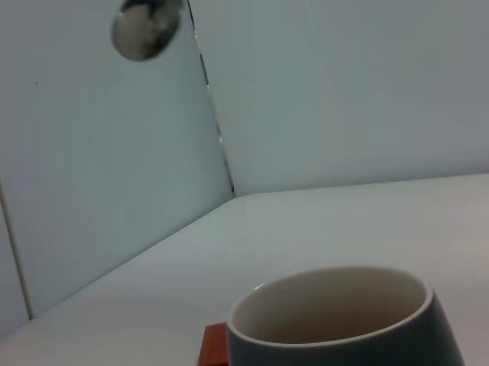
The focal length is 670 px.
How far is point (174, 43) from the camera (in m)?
0.883
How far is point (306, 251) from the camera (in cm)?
61.7
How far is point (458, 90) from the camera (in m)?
0.739
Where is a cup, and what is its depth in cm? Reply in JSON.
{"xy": [340, 322], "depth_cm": 26.8}
